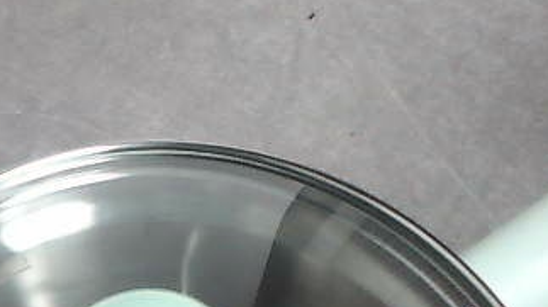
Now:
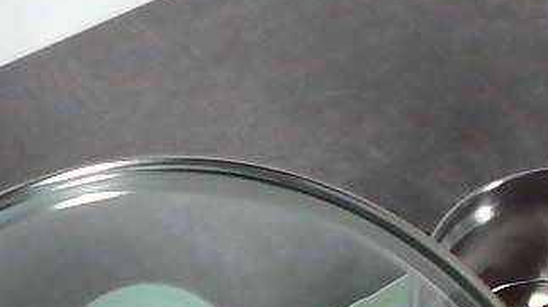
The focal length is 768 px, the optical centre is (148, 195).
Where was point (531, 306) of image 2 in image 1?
out of view
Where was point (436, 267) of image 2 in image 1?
moved
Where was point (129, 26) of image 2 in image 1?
out of view
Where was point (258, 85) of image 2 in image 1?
out of view
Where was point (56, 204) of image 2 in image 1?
moved
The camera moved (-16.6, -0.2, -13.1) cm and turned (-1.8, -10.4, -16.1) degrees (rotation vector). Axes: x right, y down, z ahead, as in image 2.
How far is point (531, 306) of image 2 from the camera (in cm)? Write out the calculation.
Same point in image 1: out of view, so can't triangulate
Depth by eye ≈ 32.4 cm
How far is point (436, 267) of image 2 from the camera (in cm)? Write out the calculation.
Same point in image 1: it moved, so can't triangulate
Depth by eye ≈ 17.2 cm
